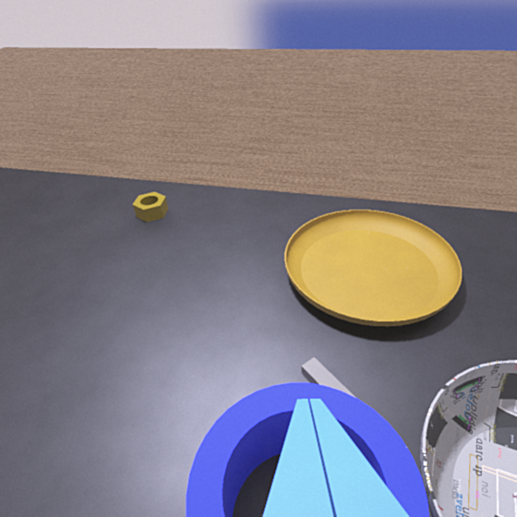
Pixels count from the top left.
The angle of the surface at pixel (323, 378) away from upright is 90 deg.
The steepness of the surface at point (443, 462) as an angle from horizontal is 38 deg.
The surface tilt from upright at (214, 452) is 90 deg.
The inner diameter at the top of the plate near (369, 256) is 5.8 in.
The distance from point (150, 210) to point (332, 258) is 8.1 in.
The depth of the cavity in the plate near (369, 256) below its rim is 0.6 in.
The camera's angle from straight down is 50 deg.
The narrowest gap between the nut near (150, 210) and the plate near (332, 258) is 6.1 in.
